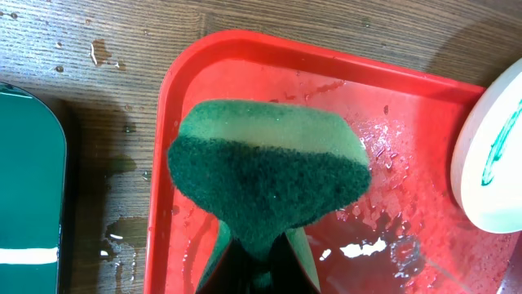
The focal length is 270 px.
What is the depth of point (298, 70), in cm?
18.1
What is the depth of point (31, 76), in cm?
14.3
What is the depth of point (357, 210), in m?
0.224
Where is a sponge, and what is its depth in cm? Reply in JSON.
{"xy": [269, 158], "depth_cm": 6.9}
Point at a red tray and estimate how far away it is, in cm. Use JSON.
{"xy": [403, 106], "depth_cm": 21.3}
